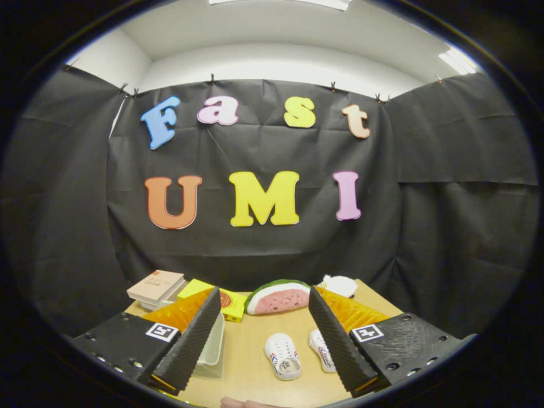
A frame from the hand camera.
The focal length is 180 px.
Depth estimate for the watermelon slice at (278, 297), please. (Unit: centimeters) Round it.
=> 60 cm
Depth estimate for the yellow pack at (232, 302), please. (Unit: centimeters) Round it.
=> 59 cm
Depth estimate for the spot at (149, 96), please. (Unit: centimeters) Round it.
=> 77 cm
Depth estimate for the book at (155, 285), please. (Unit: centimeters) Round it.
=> 54 cm
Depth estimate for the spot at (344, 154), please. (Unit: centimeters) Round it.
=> 93 cm
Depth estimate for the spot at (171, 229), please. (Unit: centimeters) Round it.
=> 81 cm
